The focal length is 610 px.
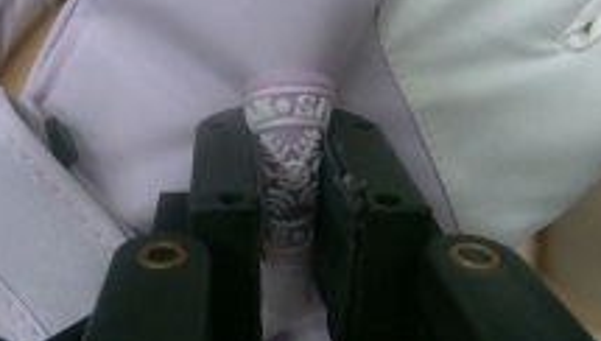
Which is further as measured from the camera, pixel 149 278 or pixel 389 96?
pixel 389 96

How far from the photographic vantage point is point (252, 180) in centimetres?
8.2

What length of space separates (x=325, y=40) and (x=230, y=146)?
2.3 centimetres

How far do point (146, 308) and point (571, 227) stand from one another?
0.15m

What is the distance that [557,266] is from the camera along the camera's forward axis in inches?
7.19

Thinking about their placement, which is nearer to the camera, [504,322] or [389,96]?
[504,322]

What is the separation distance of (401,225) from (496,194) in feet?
0.17

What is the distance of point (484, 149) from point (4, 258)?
91mm

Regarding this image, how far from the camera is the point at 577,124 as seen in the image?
5.04 inches

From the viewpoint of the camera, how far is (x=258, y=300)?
0.08 m

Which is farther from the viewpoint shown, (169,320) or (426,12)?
(426,12)

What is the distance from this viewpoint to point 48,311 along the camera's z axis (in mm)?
103

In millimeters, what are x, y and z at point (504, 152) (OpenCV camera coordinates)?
(39, -4, 124)

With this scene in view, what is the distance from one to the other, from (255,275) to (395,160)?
0.03 meters

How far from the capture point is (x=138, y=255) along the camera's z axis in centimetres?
7.2

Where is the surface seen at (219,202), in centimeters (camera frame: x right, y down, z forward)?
(-1.1, 0.4, 7.8)

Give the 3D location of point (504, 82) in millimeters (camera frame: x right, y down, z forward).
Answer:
(39, -17, 122)

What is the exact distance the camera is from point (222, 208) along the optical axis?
0.08 m

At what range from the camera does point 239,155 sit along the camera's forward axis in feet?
0.29

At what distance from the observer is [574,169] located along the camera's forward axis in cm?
12.9
